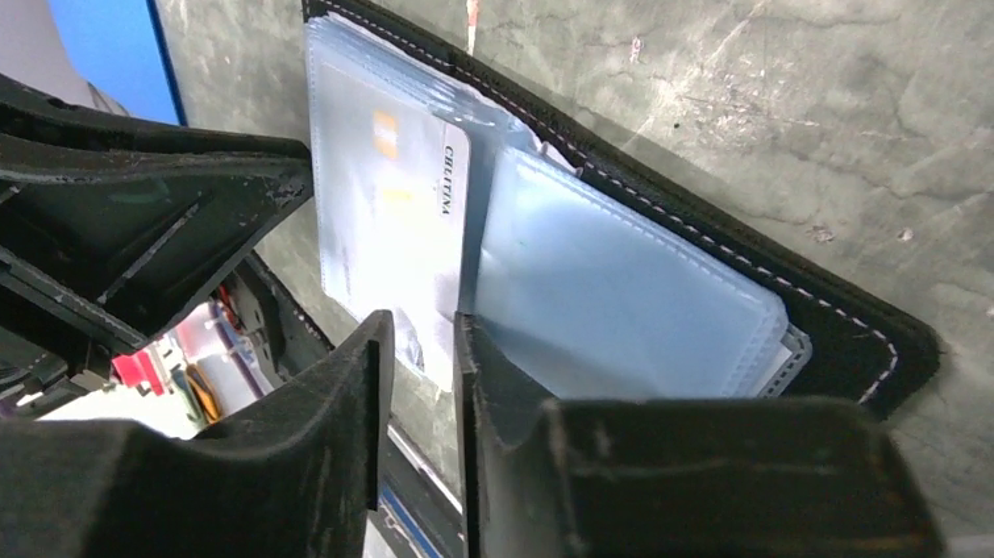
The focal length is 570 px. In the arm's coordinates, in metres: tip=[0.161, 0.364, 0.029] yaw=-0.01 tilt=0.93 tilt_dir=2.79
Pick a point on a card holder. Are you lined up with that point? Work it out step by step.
Card holder: pixel (876, 349)
Where the gripper would land, going straight down: (447, 314)
Offset right in the picture ~ 0.084 m
Offset up in the picture ~ 0.044 m, ignoring height (the point only appears below the landing spot because of the viewpoint)
Picture right, in the arm's axes = (cos(yaw), sin(yaw)) = (cos(-0.01), sin(-0.01)) = (1.000, -0.010)
Picture up, in the arm's axes = (-sin(yaw), cos(yaw)) = (0.010, 1.000)
Move = offset right * picture right + offset up * picture up = 0.084 * (1.000, -0.010) + 0.044 * (0.010, 1.000) = (0.084, 0.043) m
Goal = tip + move = (0.161, 0.364) + (0.084, 0.043) = (0.245, 0.407) m
Distance to move = sqrt(0.084**2 + 0.043**2) = 0.094 m
Lined up (within 0.02 m)? 0.094 >= 0.02, so no
